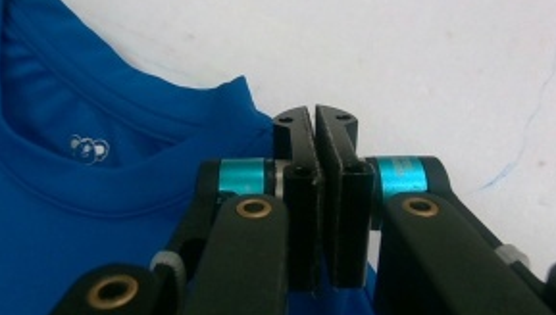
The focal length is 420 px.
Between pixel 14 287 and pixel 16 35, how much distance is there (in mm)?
115

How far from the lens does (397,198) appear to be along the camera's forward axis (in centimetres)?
7.6

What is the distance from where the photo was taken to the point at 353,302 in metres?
0.12

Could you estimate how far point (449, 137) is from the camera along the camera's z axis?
0.539 feet

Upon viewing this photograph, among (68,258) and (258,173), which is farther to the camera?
(68,258)

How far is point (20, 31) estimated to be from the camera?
0.612ft

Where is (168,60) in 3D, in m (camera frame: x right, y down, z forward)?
(-0.052, -0.046, 0.194)

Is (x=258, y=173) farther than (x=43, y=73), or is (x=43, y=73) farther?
(x=43, y=73)

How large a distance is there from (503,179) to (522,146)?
0.67 inches

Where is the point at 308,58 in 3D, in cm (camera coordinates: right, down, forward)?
(1.4, -4.5, 18.8)

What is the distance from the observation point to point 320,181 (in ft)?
0.28

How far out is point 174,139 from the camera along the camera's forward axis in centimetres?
16.2

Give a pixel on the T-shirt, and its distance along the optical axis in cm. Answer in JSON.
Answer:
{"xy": [6, 225], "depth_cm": 15.3}

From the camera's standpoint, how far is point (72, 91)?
0.590 feet

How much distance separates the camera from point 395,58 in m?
0.18

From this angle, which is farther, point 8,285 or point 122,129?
point 122,129

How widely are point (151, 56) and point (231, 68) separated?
0.04 m

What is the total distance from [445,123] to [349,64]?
0.05 meters
